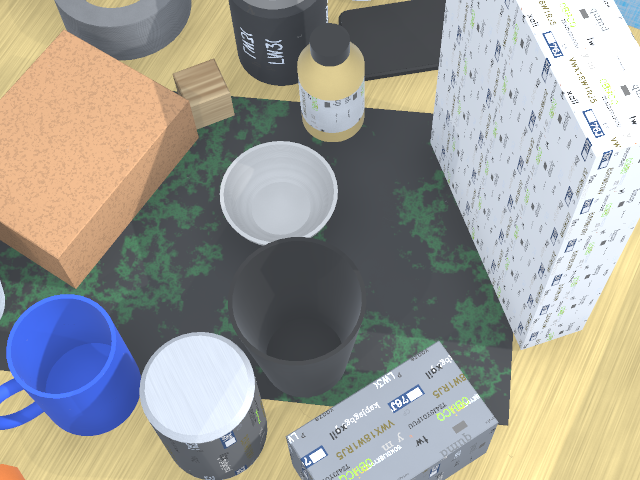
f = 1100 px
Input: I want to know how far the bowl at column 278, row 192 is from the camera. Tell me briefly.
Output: Maybe 87.6 cm.
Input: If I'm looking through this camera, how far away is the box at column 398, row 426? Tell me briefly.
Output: Maybe 71.3 cm.
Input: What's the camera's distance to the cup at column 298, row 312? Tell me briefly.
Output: I'd say 82.0 cm.
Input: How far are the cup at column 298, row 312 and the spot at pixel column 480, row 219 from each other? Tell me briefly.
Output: Estimated: 15.2 cm.
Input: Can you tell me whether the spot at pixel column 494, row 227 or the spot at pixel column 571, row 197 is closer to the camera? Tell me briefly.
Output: The spot at pixel column 571, row 197 is nearer the lens.
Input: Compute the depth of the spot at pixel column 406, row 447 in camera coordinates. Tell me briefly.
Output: It's roughly 70.7 cm from the lens.
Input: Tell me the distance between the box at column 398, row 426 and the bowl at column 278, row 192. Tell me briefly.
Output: Approximately 24.2 cm.
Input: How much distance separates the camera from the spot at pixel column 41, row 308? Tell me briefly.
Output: I'd say 74.9 cm.
